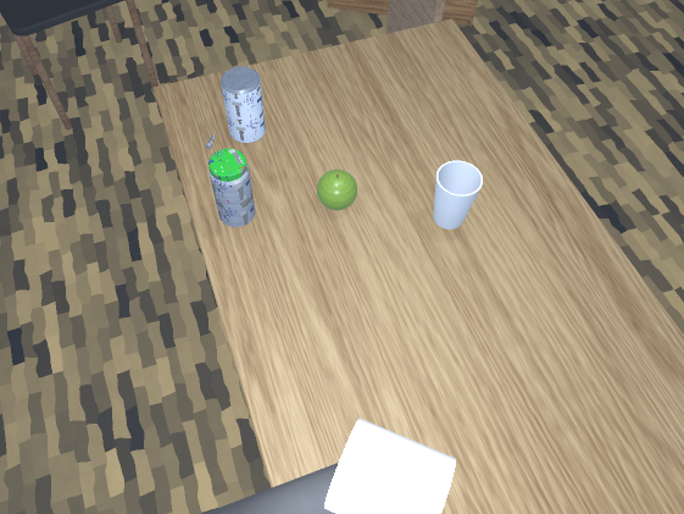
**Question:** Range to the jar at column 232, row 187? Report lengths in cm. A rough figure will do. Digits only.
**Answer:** 91

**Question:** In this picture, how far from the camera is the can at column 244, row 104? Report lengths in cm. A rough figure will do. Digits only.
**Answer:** 102

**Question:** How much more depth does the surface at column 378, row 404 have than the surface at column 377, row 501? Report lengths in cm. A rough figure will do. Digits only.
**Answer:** 51

